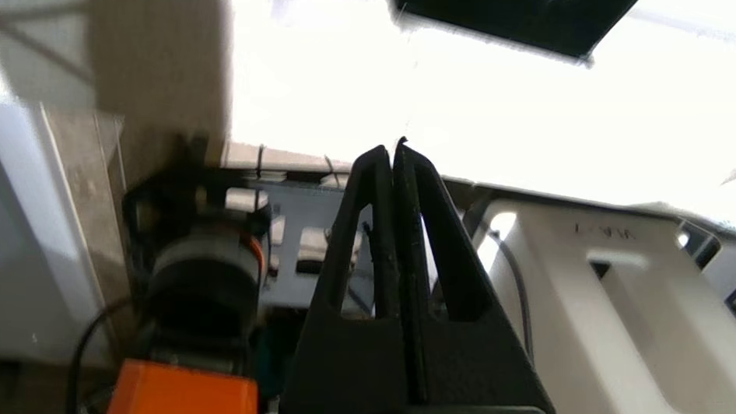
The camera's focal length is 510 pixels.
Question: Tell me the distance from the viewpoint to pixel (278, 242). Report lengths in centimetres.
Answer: The z-distance from the camera to pixel (278, 242) is 44.8 cm.

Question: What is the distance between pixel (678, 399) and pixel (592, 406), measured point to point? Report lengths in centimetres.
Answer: From pixel (678, 399) to pixel (592, 406) it is 11.5 cm.

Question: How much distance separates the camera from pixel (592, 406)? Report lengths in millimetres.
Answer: The depth of pixel (592, 406) is 332 mm.

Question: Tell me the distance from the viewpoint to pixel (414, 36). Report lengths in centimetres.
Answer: Pixel (414, 36) is at a depth of 25.6 cm.

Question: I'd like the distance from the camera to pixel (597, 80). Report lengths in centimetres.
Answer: The estimated depth of pixel (597, 80) from the camera is 27.7 cm.

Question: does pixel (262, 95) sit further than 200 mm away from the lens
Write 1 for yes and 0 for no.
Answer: 1

